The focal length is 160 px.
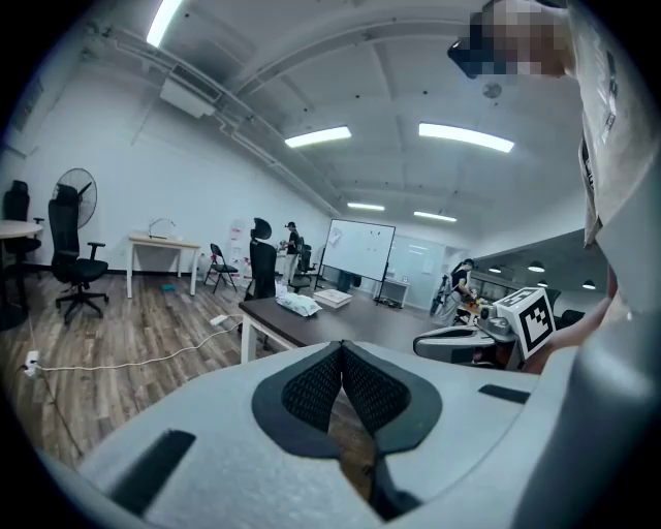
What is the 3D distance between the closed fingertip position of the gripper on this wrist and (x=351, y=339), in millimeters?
498

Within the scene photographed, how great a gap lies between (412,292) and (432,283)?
726mm

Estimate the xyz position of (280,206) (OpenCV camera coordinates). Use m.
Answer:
(-1.578, -1.642, 4.097)

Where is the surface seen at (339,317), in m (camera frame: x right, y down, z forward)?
(0.013, 0.264, 0.750)

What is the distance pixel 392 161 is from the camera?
134.67 inches

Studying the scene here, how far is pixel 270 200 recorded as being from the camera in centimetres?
374.4

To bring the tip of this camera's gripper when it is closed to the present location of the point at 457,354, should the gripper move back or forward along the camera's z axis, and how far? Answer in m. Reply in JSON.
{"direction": "forward", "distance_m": 0.042}

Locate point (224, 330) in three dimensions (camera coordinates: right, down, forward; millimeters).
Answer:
(-1212, 713, 1407)

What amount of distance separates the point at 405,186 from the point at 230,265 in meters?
5.204

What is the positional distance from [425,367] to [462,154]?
13.596ft

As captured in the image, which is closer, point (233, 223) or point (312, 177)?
point (233, 223)

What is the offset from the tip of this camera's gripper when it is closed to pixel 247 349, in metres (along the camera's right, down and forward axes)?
(-0.417, 0.339, 0.498)

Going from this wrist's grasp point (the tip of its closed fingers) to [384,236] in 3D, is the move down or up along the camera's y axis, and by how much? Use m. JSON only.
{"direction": "up", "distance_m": 0.505}

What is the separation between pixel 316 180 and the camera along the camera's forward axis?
4.701 metres

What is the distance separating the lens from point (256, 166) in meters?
3.129

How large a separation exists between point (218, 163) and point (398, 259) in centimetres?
565.4

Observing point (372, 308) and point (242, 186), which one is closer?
point (372, 308)

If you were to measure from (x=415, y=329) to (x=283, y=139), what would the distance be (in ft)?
10.868

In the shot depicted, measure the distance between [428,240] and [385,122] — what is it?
3888mm

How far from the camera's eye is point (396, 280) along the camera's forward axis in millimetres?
5126

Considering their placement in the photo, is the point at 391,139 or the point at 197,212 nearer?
the point at 197,212

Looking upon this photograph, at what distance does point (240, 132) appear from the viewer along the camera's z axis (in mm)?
2108

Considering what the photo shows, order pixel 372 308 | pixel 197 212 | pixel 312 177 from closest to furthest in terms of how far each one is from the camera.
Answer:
1. pixel 372 308
2. pixel 197 212
3. pixel 312 177

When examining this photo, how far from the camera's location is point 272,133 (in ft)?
8.675

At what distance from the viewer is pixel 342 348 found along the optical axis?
101mm

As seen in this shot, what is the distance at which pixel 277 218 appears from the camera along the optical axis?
13.484 feet

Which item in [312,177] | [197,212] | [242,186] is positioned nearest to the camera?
[197,212]
